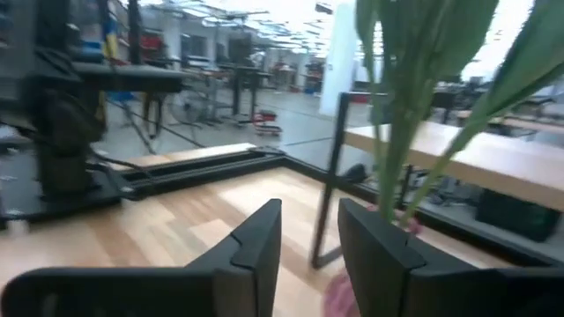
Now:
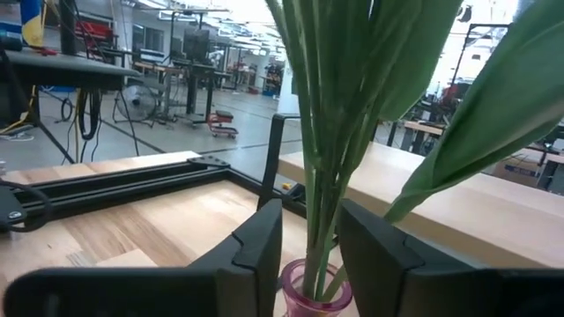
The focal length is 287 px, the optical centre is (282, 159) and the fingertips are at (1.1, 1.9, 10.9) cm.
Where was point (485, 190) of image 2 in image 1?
[545, 156]
